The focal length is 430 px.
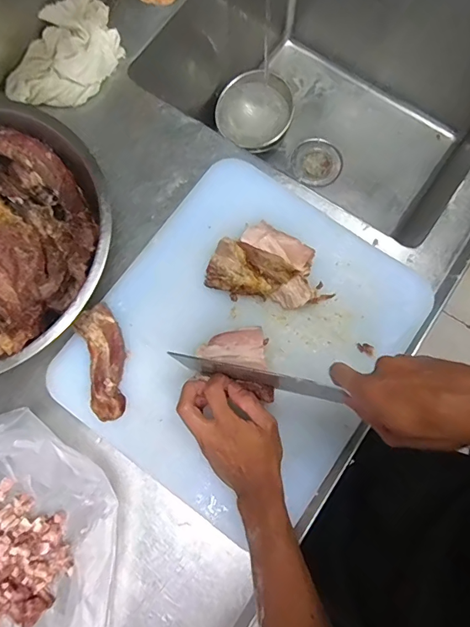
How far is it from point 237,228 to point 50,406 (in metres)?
0.332

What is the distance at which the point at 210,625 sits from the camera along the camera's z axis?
491mm

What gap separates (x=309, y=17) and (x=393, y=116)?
0.980 ft

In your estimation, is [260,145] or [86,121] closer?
[86,121]

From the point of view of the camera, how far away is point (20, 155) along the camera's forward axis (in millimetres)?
513

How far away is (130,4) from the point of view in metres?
0.683

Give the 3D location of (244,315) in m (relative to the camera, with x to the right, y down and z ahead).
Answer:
(0.012, 0.002, 0.549)

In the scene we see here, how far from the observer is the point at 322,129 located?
3.362ft

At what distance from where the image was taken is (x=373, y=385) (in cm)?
35.2

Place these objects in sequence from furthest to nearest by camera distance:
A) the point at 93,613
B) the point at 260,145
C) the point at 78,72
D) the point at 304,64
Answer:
the point at 304,64, the point at 260,145, the point at 78,72, the point at 93,613

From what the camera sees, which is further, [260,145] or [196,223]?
[260,145]

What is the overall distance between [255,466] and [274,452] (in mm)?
25

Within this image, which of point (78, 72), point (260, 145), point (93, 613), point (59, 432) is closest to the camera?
point (93, 613)

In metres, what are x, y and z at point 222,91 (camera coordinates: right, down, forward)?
(-0.028, -0.486, 0.944)

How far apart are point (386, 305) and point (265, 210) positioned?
0.657 ft

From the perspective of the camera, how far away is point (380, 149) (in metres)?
1.013

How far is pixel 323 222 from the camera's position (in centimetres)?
57.5

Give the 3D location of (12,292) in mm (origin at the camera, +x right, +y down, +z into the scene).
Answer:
(-254, -24, 495)

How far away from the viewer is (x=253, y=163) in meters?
0.610

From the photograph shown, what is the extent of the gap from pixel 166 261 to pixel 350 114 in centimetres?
70.5

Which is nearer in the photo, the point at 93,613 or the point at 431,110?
the point at 93,613

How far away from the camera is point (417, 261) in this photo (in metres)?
0.588

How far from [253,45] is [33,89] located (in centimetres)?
54.2
